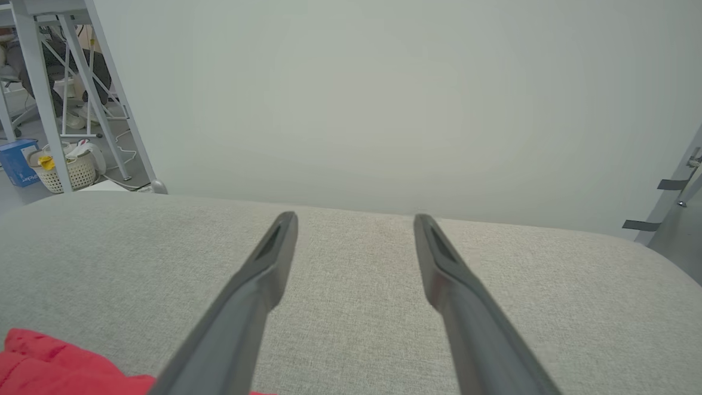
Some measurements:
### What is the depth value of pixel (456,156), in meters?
0.538

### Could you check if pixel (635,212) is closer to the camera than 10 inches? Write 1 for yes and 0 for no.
0

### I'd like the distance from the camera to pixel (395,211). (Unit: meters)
0.629

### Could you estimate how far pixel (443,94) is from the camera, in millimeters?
490

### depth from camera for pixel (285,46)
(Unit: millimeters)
510

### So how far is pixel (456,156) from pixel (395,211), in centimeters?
17.0

